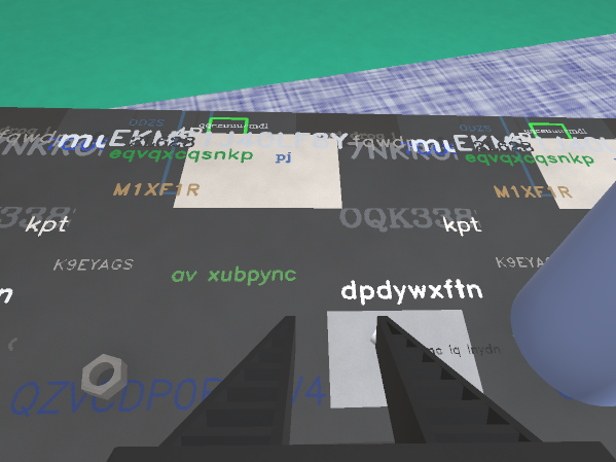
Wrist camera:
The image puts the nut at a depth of 18.5 centimetres.
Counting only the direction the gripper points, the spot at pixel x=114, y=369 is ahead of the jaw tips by 1.4 centimetres.
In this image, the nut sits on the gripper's left.
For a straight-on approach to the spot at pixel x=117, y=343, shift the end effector 10.5 centimetres left and 2.3 centimetres down.
